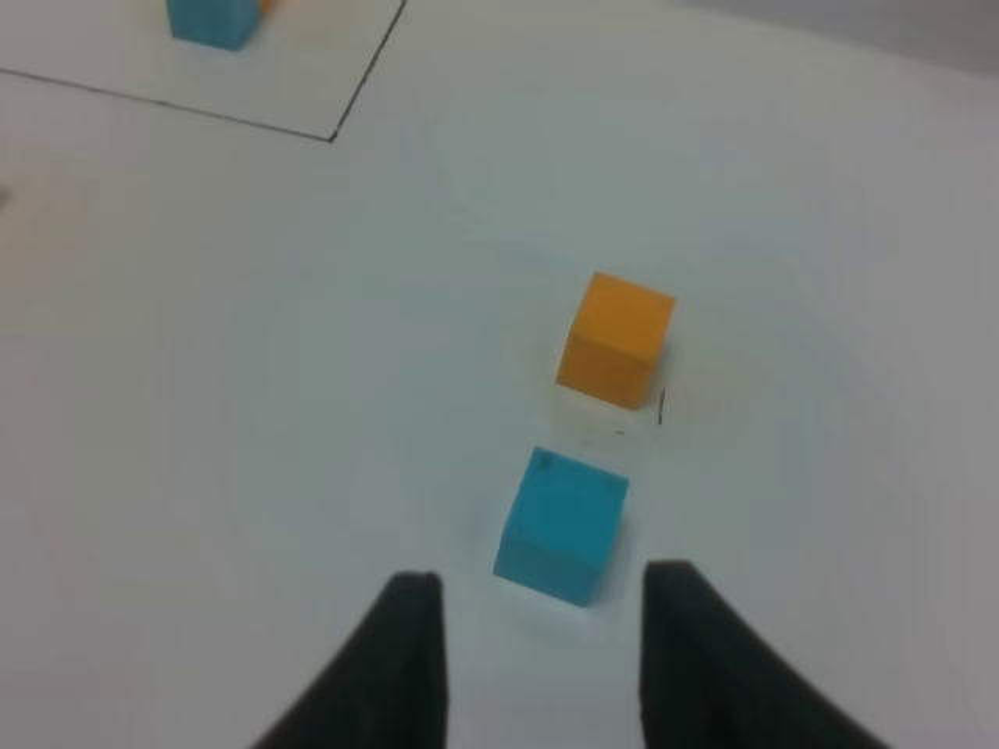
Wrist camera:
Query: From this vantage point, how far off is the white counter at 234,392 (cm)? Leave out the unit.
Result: 42.2
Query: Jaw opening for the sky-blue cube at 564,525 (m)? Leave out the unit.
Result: 0.041
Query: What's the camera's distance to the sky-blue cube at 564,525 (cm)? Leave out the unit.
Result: 36.0
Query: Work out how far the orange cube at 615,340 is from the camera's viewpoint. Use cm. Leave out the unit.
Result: 41.8
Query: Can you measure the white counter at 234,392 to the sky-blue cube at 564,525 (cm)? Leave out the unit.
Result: 16.2
